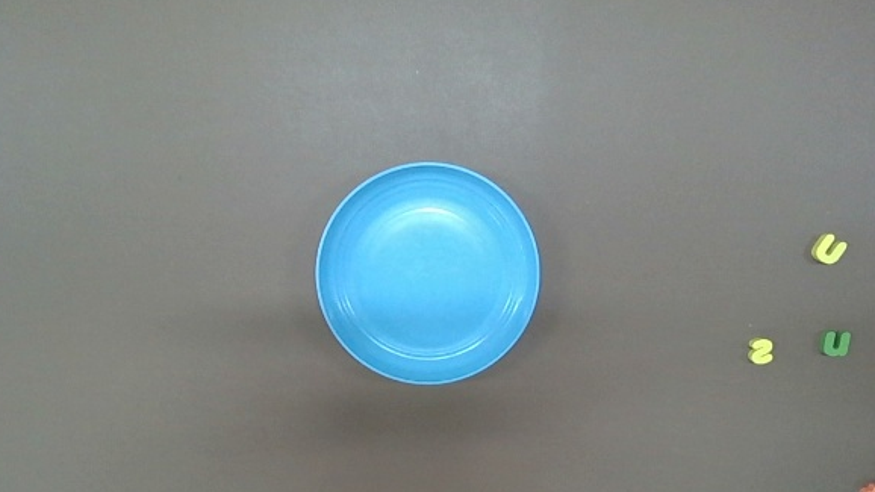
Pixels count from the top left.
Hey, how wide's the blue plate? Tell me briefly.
Just about 195 millimeters.

